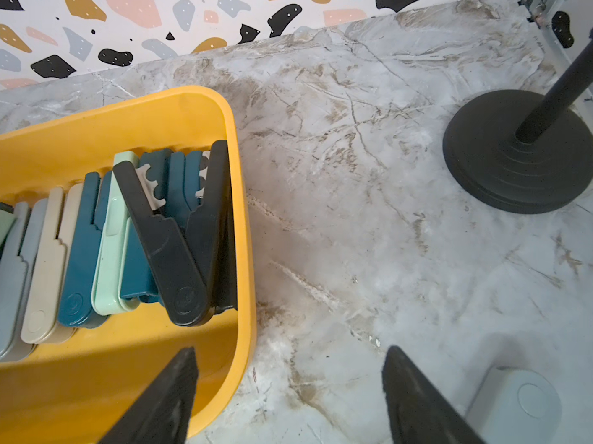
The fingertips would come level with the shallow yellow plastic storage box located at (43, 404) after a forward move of 7.7 cm.
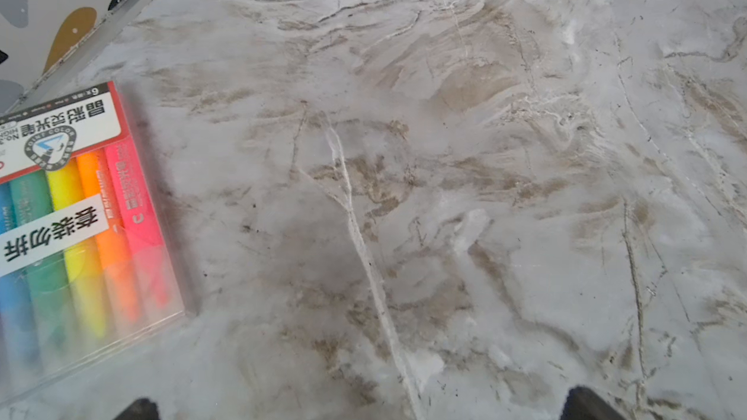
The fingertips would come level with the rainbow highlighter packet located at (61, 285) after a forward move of 8.6 cm.
